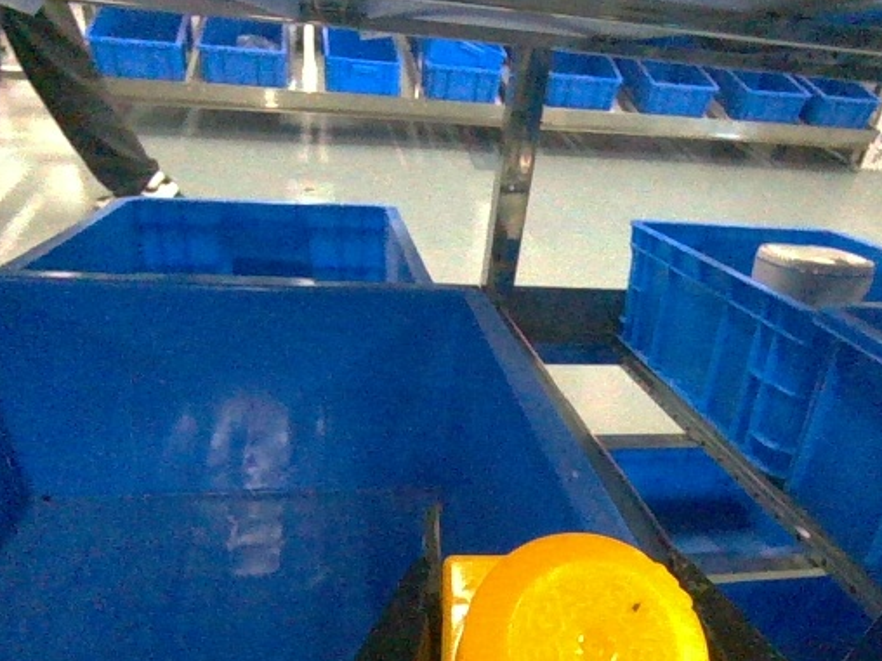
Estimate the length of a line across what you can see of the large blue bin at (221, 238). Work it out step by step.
True size ≈ 32.8 cm
Edge pixels: (62, 233), (414, 245)
Size in the image = √((414 − 62)² + (245 − 233)²) = 352 px
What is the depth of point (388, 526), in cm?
51.9
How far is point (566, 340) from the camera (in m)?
1.019
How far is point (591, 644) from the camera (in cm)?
7.0
